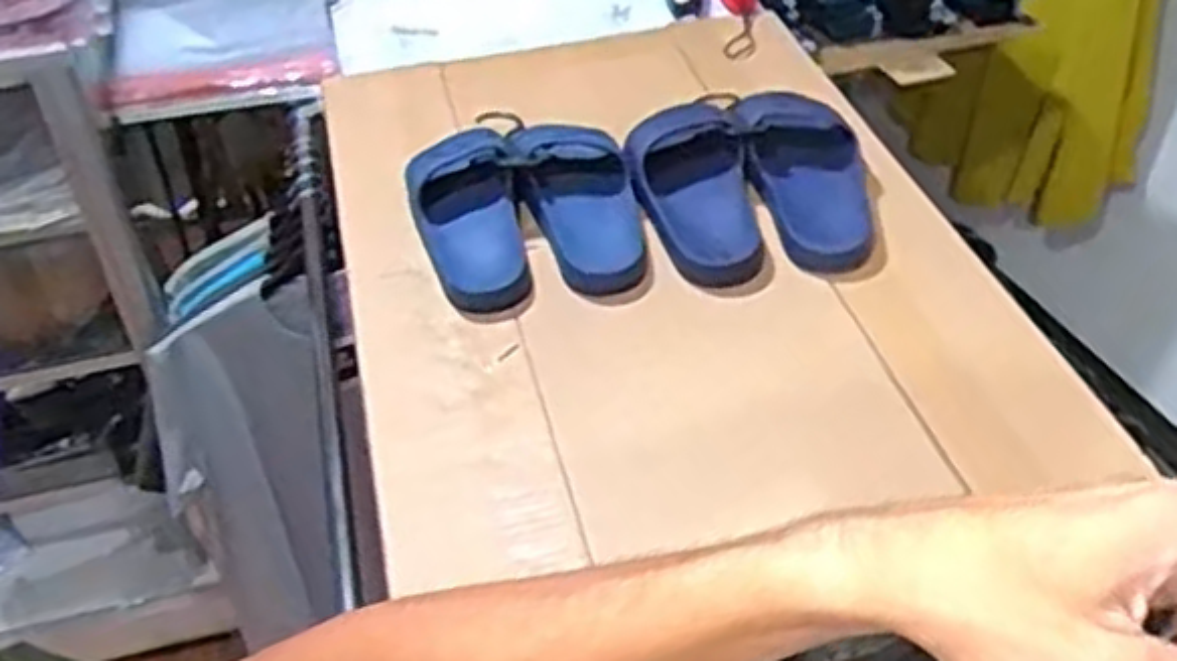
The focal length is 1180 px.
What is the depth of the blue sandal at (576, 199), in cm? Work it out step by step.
Edges: (552, 124), (610, 295)
Actual span ≈ 15.5 cm
Apparent span = √((610 - 552)² + (295 - 124)²) = 181 px
Distance = focal length · actual span / apparent span = 1180 · 15.5 / 181 = 101.0 cm
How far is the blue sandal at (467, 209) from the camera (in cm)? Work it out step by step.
Edges: (450, 135), (484, 314)
Actual span ≈ 15.4 cm
Apparent span = √((484 - 450)² + (314 - 135)²) = 182 px
Distance = focal length · actual span / apparent span = 1180 · 15.4 / 182 = 99.8 cm
